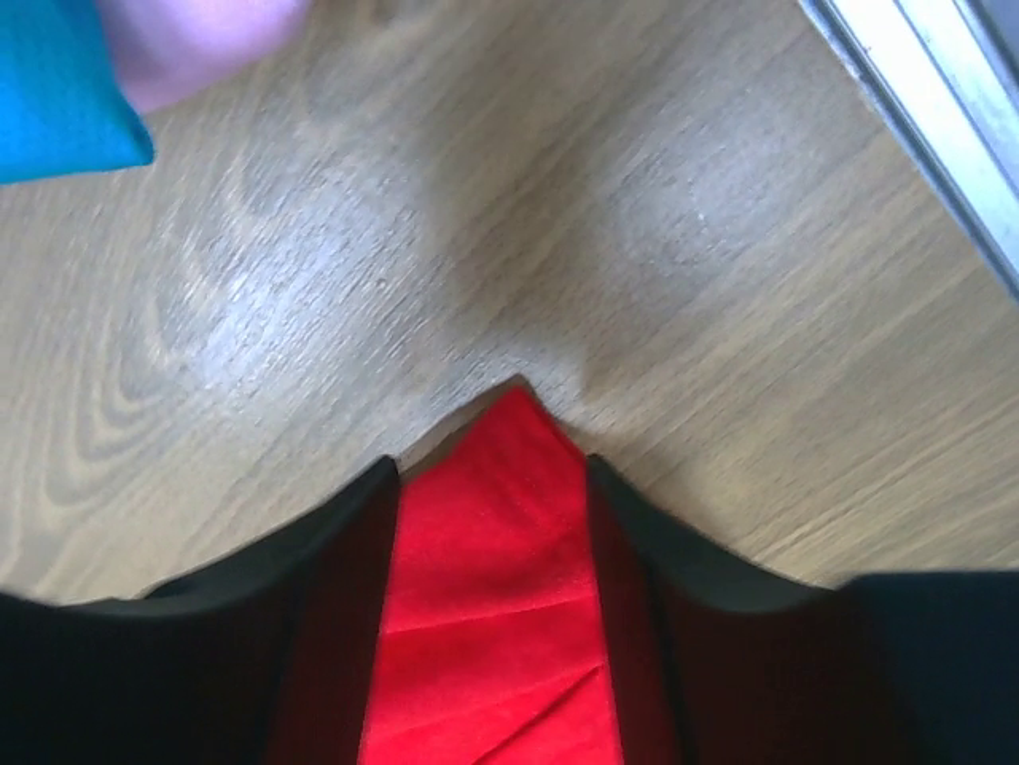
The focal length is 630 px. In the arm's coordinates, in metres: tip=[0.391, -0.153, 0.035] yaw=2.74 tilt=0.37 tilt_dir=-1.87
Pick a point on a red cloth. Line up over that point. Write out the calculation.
Red cloth: pixel (489, 660)
Where the gripper would land: (492, 431)
Error right in the image ~ -0.003 m
Error up in the image ~ -0.077 m
Image right, in the arm's axes = (cos(yaw), sin(yaw)) = (cos(2.74), sin(2.74)) = (-0.920, 0.391)
Image up, in the arm's axes = (-sin(yaw), cos(yaw)) = (-0.391, -0.920)
Move = error right * image right + error up * image up = -0.003 * (-0.920, 0.391) + (-0.077) * (-0.391, -0.920) = (0.033, 0.070) m
Target = tip + move = (0.391, -0.153) + (0.033, 0.070) = (0.424, -0.083) m
Distance to move = sqrt(0.033**2 + 0.070**2) = 0.077 m
Lined up already (within 0.02 m)? 0.077 >= 0.02, so no
